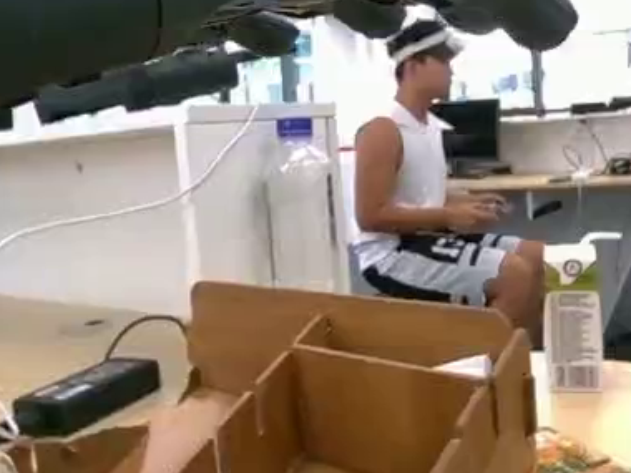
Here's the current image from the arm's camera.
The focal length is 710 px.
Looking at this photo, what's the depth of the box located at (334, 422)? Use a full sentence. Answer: Measured from the camera, the box located at (334, 422) is 30.5 centimeters away.
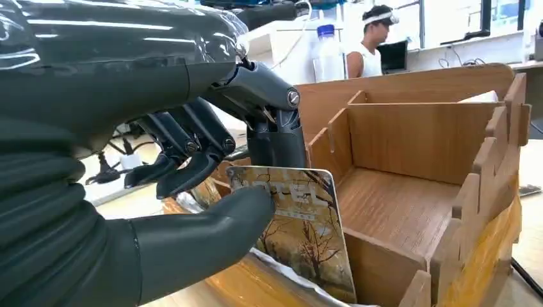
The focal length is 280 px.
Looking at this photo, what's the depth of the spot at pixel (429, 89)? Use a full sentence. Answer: Measured from the camera, the spot at pixel (429, 89) is 18.3 centimeters away.
